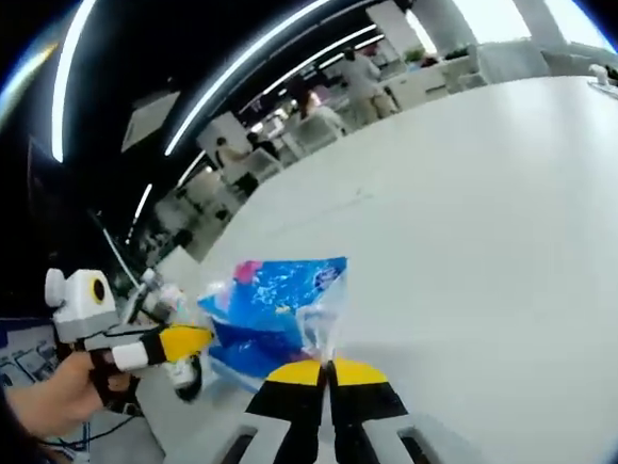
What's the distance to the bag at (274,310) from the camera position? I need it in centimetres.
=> 14.8 cm
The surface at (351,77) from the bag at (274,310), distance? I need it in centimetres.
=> 269.4 cm
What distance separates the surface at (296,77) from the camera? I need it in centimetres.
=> 268.0 cm
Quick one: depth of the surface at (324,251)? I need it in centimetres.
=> 36.9 cm
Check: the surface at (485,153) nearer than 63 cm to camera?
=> yes
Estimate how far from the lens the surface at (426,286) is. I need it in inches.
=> 8.1 in
